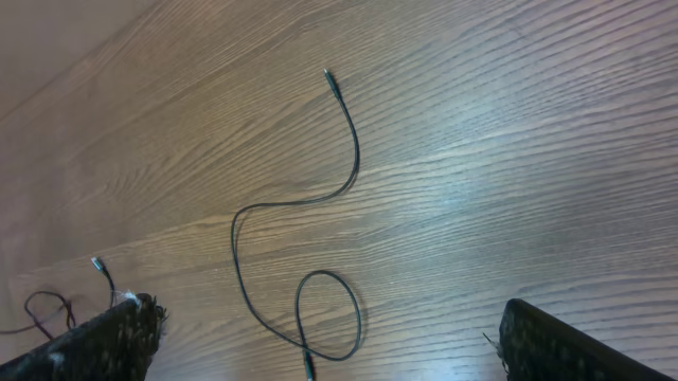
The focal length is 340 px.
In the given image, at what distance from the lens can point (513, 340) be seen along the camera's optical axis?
3.51 inches

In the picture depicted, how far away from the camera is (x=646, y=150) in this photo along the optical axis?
310 millimetres

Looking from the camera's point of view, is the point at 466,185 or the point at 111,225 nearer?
the point at 466,185

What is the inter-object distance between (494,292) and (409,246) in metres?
0.10

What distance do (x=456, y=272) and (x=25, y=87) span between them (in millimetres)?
974

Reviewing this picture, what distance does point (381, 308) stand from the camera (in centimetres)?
42.9

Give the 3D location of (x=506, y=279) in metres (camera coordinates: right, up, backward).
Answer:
(0.183, -0.098, -0.366)

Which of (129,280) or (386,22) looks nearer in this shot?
(386,22)

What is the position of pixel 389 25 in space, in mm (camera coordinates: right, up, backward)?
(63, 194, -407)

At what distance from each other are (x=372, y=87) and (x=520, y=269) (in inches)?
10.39

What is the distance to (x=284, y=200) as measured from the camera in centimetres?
48.3

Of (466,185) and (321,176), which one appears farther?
(321,176)

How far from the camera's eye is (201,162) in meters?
0.55

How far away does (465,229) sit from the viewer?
1.251 ft

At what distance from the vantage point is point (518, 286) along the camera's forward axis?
36.1 cm

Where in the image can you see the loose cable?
[357,159]

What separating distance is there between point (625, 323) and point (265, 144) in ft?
1.49

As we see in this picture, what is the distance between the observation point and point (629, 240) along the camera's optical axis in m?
0.32
